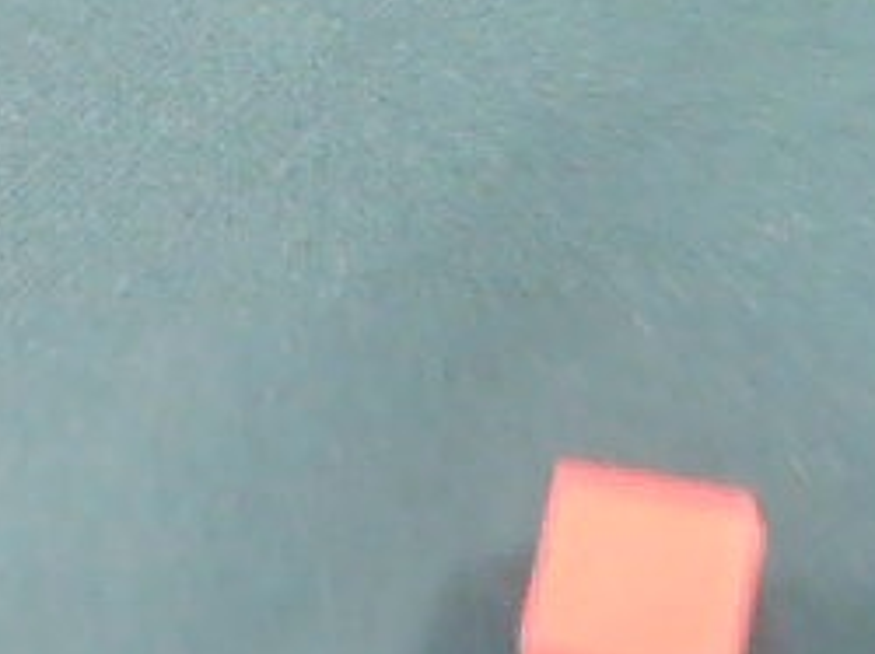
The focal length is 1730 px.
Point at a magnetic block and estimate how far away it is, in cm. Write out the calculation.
Position in the image: (652, 561)
Edge pixels: (532, 584), (749, 623)
Apparent size = sqrt((749 - 532)^2 + (623 - 584)^2) = 220 px
Real size: about 3.6 cm
Distance = focal length * real size / apparent size = 1730 * 3.6 / 220 = 28.3 cm
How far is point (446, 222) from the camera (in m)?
0.348
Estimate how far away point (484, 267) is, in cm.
34.3
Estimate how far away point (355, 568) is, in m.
0.321
